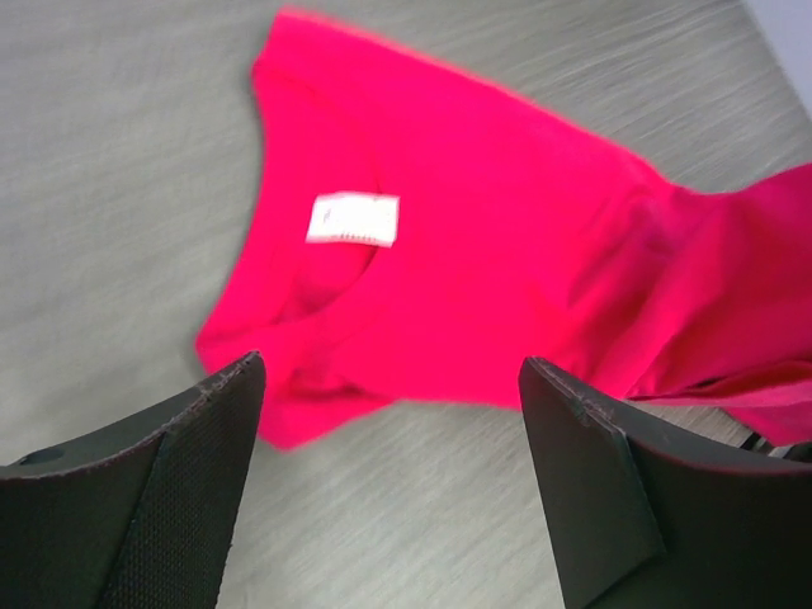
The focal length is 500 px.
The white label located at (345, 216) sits 12.6cm from the gripper's fingertips.
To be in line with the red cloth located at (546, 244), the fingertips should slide 8.8cm to the right.
